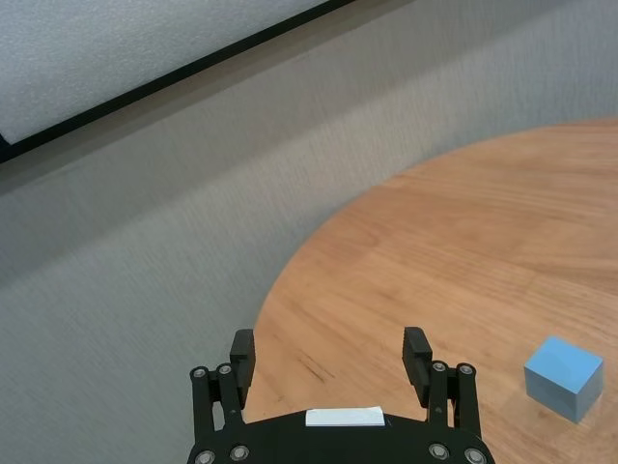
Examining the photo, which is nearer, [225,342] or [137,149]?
[137,149]

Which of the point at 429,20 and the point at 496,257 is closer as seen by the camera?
the point at 496,257

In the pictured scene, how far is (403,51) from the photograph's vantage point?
501 mm

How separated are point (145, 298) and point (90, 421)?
0.212m

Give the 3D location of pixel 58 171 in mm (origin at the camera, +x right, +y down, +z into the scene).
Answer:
(-270, -70, 412)

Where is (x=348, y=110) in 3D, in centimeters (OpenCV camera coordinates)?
(5.8, -16.7, 50.5)

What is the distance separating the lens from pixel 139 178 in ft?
1.459

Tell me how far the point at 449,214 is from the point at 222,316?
0.342 metres

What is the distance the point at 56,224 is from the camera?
431 mm

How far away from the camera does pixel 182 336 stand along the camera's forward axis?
543 mm

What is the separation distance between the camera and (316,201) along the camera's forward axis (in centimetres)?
54.0

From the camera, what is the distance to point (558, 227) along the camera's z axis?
0.355 m

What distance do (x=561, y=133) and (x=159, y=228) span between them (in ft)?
1.737

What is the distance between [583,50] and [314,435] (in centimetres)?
75.9

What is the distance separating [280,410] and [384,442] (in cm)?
22.9

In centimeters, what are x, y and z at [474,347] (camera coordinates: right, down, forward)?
(12.9, 8.5, 28.7)

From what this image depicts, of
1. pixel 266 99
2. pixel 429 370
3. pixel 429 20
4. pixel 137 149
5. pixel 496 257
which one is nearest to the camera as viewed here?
pixel 429 370

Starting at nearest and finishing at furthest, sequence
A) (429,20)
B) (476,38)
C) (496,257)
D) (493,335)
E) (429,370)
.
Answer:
(429,370), (493,335), (496,257), (429,20), (476,38)

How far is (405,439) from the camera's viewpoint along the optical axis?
9.8 centimetres

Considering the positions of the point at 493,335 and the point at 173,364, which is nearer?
the point at 493,335

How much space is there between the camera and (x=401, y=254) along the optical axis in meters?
0.411

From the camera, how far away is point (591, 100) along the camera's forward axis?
650 mm

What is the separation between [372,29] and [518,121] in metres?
0.304
